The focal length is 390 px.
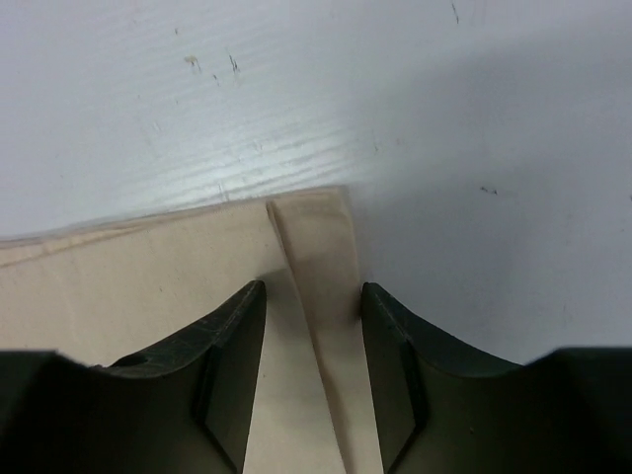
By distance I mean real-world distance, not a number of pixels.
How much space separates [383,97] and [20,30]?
0.144 m

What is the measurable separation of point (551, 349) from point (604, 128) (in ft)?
0.266

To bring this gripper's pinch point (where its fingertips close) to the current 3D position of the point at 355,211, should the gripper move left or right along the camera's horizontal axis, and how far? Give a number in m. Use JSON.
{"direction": "right", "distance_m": 0.019}

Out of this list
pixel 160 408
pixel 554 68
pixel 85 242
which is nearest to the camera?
pixel 160 408

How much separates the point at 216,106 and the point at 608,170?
14.1 centimetres

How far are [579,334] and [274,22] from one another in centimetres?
16.0

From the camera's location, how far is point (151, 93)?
148 mm

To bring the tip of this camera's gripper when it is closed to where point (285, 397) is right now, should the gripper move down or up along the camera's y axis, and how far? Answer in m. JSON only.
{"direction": "down", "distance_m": 0.050}

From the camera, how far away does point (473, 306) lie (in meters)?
0.147

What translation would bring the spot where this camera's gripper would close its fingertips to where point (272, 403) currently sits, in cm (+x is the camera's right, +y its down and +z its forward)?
(-1.5, 5.3, 1.6)

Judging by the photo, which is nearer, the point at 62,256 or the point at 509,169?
the point at 509,169

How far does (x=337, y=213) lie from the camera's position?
5.78 inches

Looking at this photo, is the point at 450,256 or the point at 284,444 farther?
the point at 284,444

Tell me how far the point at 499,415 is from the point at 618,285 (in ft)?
0.429

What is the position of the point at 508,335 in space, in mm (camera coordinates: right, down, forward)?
(74, 38, 147)

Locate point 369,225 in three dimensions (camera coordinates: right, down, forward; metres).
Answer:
(0.021, -0.004, 0.146)

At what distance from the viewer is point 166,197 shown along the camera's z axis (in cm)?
15.5

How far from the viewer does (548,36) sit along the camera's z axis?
127mm

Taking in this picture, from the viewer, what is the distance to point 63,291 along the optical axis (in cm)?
16.9

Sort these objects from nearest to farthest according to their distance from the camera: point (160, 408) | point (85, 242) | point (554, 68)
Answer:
1. point (160, 408)
2. point (554, 68)
3. point (85, 242)

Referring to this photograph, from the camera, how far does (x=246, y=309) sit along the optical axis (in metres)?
0.113

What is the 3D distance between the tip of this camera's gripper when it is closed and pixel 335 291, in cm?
1.2

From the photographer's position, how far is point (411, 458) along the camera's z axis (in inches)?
2.91

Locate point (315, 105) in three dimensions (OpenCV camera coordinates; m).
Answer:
(0.001, -0.047, 0.141)

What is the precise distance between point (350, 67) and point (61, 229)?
135mm

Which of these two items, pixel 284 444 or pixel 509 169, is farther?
pixel 284 444

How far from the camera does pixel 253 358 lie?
0.401 feet
